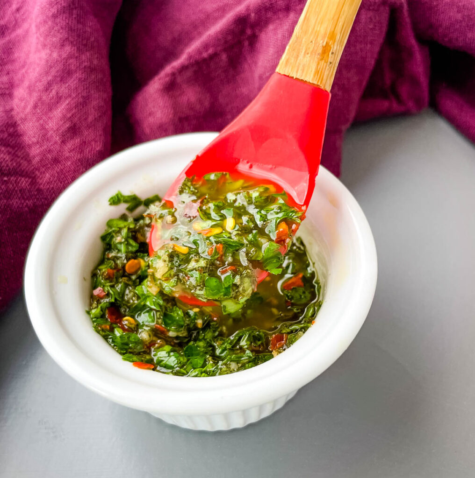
**From this vantage point, how far off is the red silicone spatula head @ x=271, y=140? (Unit: mm) A rough figure will do.**
about 180 mm

**Depth to the spot at pixel x=29, y=289, please. (Unit: mm) A rough figure will do.**
about 164 mm

**Which one is more distant from the lens: the spot at pixel x=239, y=216 or the spot at pixel x=189, y=95?**
the spot at pixel x=189, y=95

**Let me know whether the spot at pixel x=88, y=243 is farther from the camera than 70 mm. Write 1 for yes and 0 for no.**
1

**Quick check: how far is the red silicone spatula head @ x=271, y=140 from the spot at pixel x=239, y=216? (Unit: mm) A rough figure will do.**
about 21 mm

